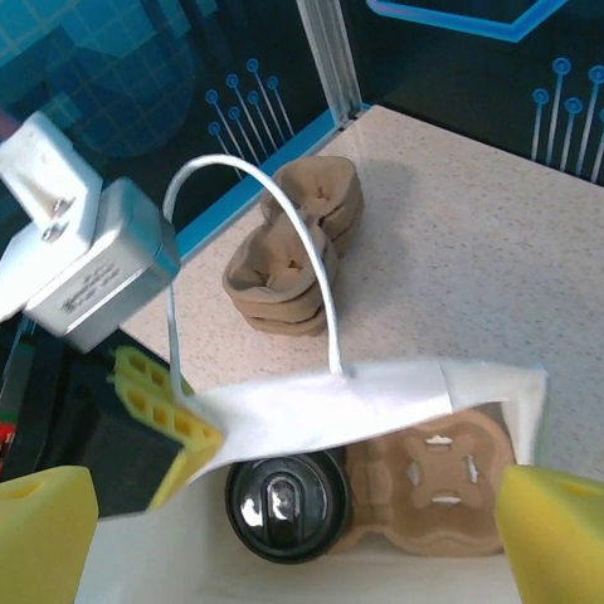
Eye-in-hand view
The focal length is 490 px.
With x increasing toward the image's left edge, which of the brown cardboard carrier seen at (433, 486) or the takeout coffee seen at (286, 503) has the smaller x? the brown cardboard carrier
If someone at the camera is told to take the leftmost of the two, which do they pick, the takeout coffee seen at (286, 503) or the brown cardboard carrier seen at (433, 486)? the takeout coffee
